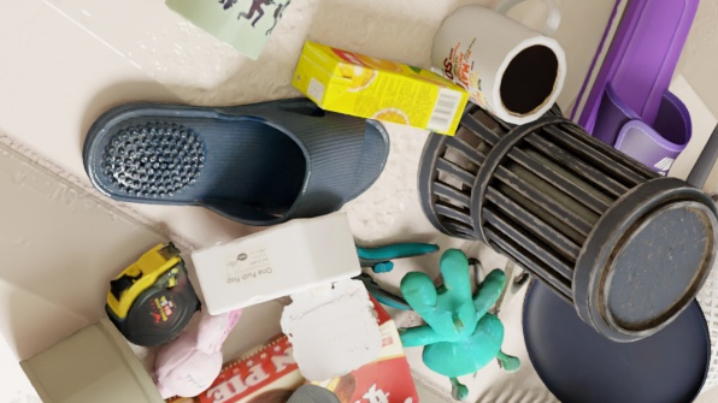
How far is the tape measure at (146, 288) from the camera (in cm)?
88.4
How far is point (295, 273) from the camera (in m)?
0.833
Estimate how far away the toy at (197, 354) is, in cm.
92.1
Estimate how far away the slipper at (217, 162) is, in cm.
85.6
